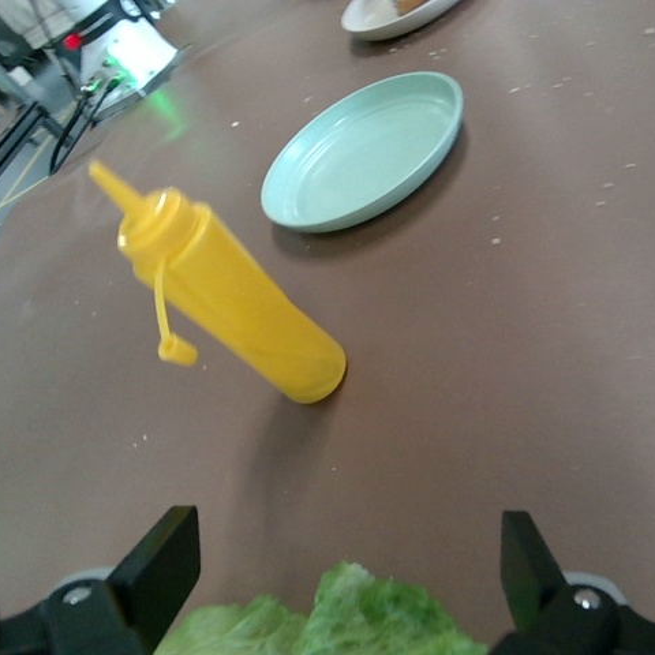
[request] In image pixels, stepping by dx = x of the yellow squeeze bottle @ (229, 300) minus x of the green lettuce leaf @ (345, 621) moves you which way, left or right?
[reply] left
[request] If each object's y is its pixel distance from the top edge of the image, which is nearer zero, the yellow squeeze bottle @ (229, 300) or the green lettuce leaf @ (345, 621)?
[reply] the yellow squeeze bottle
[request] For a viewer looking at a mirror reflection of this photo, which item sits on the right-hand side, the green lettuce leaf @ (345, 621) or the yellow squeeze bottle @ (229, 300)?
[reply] the yellow squeeze bottle
